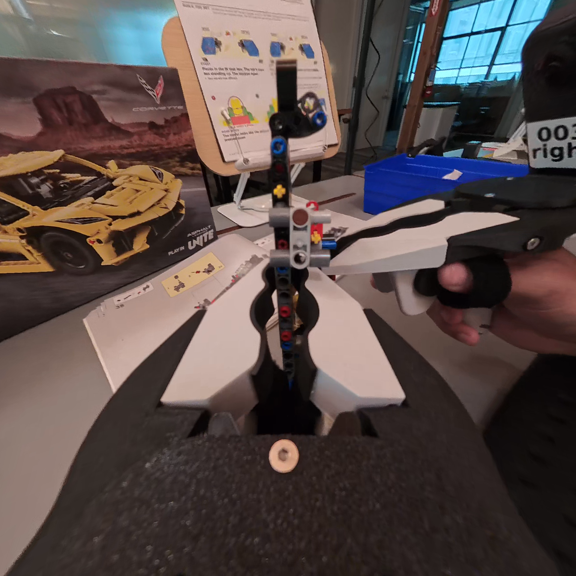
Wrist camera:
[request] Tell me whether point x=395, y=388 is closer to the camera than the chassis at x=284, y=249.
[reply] yes
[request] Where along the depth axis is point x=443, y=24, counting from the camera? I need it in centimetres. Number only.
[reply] 318.5
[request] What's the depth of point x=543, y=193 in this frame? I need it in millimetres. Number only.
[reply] 133
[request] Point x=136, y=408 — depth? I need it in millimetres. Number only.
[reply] 62
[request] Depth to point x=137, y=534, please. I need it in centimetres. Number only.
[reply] 4.0
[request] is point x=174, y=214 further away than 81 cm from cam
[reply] no
